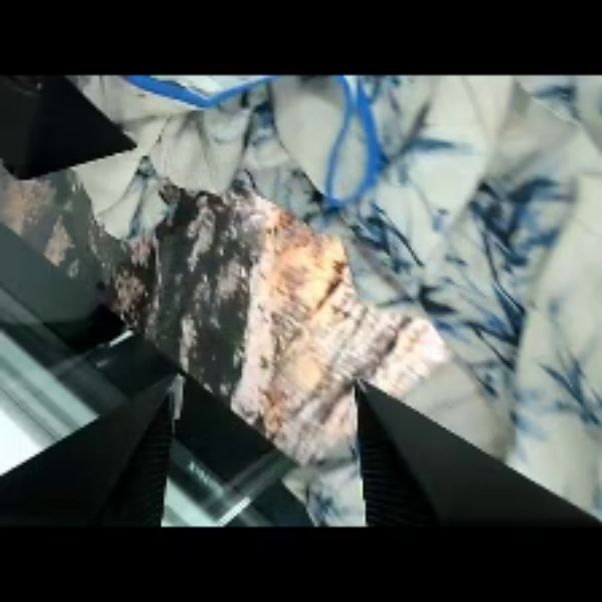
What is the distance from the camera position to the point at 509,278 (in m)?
0.329

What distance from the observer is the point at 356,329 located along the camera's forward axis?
357 millimetres

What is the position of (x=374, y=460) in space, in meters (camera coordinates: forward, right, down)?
(0.136, 0.025, 0.029)

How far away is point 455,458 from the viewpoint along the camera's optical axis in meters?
0.110

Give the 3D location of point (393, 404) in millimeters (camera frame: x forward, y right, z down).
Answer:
(137, 29, 16)

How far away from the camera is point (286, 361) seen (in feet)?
1.230

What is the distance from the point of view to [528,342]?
1.077 feet

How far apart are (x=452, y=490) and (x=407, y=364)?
256mm

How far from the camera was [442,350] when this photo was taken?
13.51 inches

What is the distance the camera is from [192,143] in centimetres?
35.0

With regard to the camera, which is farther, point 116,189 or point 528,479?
point 116,189

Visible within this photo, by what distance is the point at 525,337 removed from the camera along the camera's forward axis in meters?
0.328

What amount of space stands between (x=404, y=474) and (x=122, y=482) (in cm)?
5.3

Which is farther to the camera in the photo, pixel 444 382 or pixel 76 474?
pixel 444 382

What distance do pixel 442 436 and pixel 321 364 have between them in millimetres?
246

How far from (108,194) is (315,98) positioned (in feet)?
0.458

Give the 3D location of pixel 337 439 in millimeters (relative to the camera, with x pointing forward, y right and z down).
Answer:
(367, 45, 64)

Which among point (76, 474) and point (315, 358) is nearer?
point (76, 474)

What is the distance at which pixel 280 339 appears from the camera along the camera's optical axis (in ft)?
1.230

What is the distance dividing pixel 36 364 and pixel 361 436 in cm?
36.5

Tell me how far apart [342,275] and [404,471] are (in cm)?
25.2
